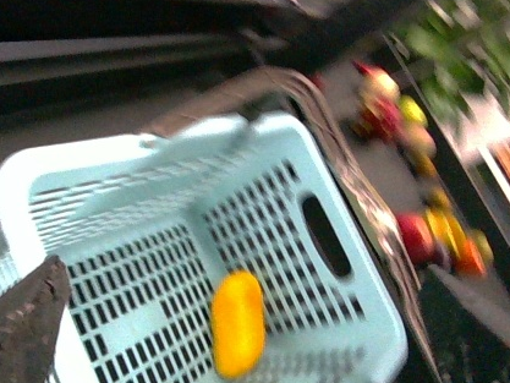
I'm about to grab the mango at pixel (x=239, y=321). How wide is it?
Measured across, the mango at pixel (x=239, y=321) comes to 6.6 cm.

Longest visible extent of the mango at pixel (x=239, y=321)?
In real life, the mango at pixel (x=239, y=321) is about 12.3 cm long.

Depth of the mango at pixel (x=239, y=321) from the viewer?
In this image, the depth of the mango at pixel (x=239, y=321) is roughly 55.6 cm.

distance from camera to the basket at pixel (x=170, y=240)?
Seen from the camera, the basket at pixel (x=170, y=240) lies at a depth of 59.9 cm.

